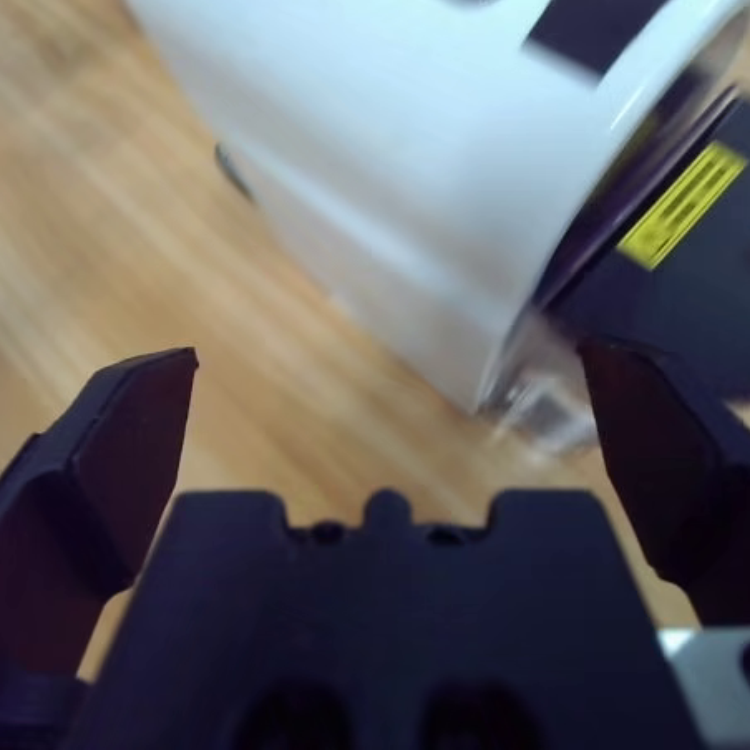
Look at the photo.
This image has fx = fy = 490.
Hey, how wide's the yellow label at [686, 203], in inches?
0.5 inches
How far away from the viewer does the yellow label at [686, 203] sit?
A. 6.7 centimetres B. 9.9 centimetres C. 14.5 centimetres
C
